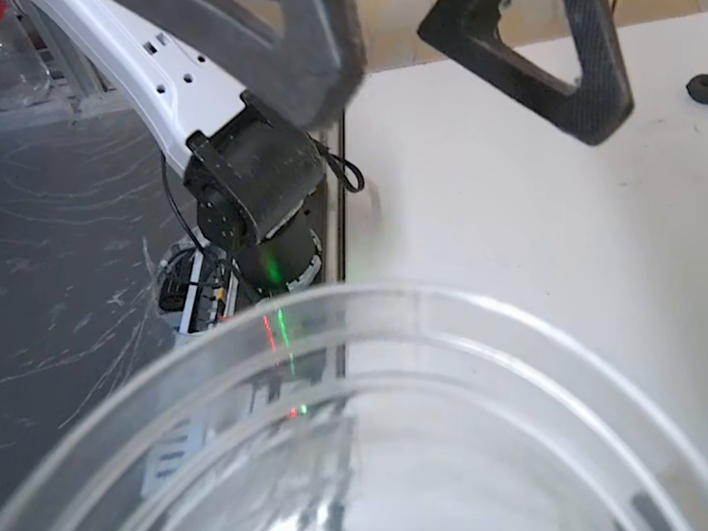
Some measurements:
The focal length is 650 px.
Distance of the spot at column 68, row 203 relative to the spot at column 53, row 334, in cm? Just the number. 15.8
Distance of the spot at column 450, row 43 relative to the spot at column 89, row 277, in cm? Just the number. 47.8
Distance of the spot at column 559, row 242 relative to the spot at column 128, row 343, in cm? Just the number. 35.4
